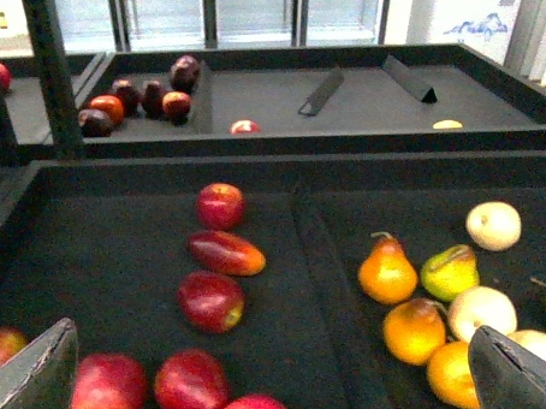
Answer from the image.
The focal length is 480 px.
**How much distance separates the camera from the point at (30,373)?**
~0.075 m

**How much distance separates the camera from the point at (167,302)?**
~0.689 m

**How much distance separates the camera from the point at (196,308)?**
~0.609 m

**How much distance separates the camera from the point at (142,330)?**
~0.632 m

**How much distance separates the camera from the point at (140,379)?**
~0.512 m

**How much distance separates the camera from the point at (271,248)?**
~0.807 m

